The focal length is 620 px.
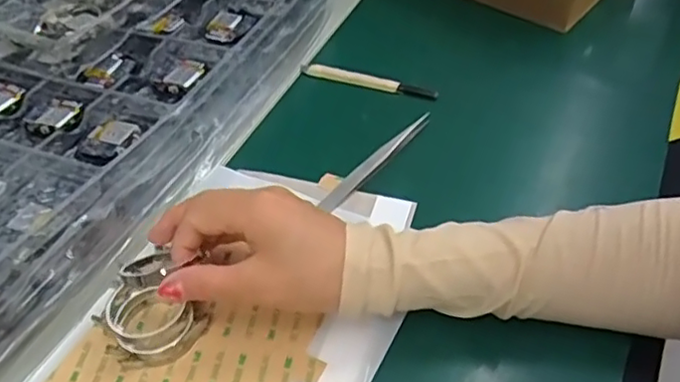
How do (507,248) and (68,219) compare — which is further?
(68,219)

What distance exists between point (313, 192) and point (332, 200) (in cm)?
1.4

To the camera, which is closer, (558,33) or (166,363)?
(166,363)

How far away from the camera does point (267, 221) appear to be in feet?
1.02

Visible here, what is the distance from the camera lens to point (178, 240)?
13.05 inches

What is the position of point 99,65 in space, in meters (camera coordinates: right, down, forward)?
(-0.183, -0.095, 0.482)

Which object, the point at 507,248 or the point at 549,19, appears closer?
the point at 507,248

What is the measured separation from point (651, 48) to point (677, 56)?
3.0cm

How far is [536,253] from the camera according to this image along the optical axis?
12.13 inches

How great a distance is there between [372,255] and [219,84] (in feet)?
0.72

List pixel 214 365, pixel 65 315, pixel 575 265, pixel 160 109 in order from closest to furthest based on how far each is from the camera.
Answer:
pixel 575 265 → pixel 214 365 → pixel 65 315 → pixel 160 109

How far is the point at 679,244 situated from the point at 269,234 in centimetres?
20.2

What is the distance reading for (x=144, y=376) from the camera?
334 millimetres

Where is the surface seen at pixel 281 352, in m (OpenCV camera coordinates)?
(-0.032, 0.090, 0.338)

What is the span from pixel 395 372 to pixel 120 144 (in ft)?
0.73

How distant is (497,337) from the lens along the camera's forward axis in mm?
339

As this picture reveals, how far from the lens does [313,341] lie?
33.9 cm

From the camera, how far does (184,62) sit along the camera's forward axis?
18.48 inches

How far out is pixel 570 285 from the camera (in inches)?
12.13

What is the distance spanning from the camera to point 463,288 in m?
0.31

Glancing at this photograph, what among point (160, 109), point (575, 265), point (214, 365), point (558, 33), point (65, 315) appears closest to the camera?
point (575, 265)

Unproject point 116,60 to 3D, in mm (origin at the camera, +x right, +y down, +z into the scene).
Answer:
(-171, -99, 482)

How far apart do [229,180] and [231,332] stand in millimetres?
129
